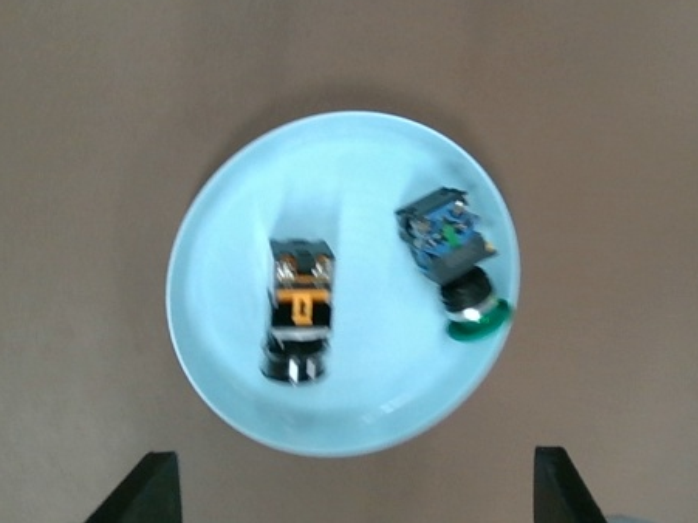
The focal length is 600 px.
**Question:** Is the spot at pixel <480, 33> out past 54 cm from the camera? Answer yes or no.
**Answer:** No.

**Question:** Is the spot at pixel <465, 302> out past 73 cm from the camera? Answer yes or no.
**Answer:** No.

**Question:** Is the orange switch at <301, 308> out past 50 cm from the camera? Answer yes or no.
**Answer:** No.

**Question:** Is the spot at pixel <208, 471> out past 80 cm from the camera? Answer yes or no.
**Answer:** No.

